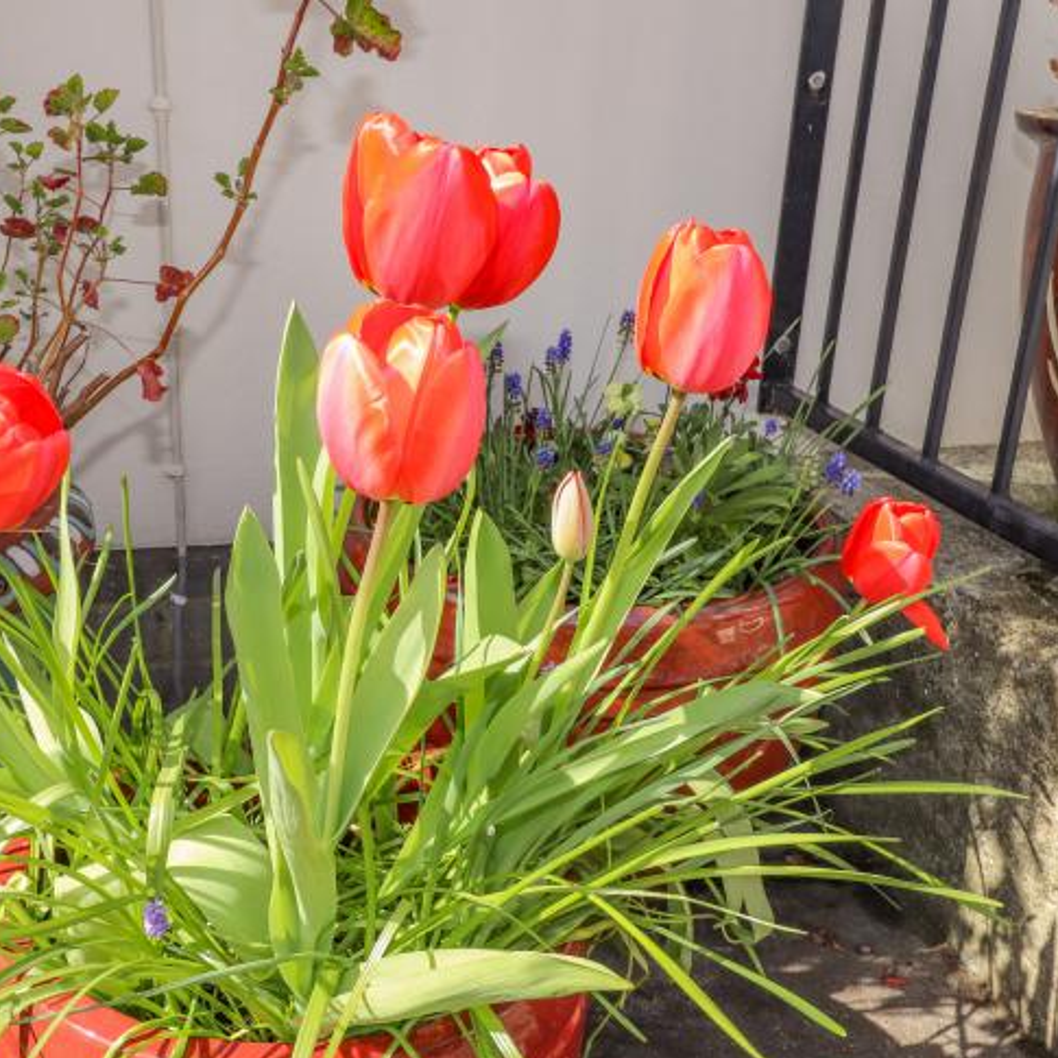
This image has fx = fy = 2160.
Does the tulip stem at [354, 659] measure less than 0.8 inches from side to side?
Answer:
yes
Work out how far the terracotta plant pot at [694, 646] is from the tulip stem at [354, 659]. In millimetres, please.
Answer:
516 millimetres
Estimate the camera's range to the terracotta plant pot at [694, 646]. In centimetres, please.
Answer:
146.9 centimetres
